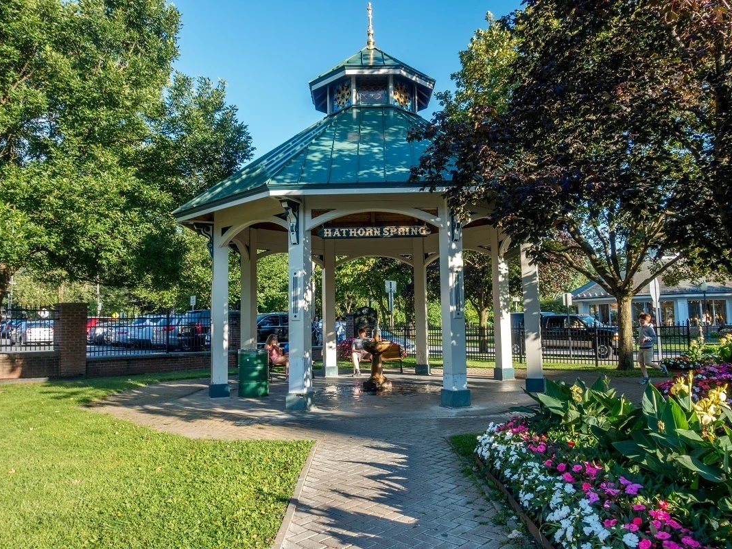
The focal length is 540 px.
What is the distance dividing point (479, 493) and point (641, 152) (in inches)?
204

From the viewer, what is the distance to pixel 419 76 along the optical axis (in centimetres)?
1285

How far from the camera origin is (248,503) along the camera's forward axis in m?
4.92

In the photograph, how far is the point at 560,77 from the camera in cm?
728

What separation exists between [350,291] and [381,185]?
81.2 feet

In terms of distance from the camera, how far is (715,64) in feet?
22.6

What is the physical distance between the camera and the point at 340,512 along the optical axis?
4.67 metres

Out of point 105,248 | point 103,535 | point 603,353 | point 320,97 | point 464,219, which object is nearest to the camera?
point 103,535

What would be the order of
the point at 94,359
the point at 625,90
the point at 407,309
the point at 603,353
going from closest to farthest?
the point at 625,90
the point at 94,359
the point at 603,353
the point at 407,309

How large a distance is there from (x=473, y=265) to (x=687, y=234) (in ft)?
60.4

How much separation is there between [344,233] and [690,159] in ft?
21.0

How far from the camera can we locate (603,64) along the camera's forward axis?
717 centimetres

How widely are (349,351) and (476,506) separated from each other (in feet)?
46.1

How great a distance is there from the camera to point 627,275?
612 inches

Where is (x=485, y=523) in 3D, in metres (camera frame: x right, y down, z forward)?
(0.98, 2.04, 4.38)

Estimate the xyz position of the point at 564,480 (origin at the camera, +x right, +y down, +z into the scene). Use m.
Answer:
(1.52, 1.57, 4.07)

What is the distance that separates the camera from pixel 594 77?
715 centimetres

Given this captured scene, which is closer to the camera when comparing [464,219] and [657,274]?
[464,219]

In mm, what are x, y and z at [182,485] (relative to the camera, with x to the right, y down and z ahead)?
(-1860, 2144, 5473)

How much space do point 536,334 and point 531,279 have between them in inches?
44.8

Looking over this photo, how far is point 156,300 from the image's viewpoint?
36.8 meters

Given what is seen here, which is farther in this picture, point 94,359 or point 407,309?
point 407,309

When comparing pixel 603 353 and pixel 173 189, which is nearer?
pixel 173 189
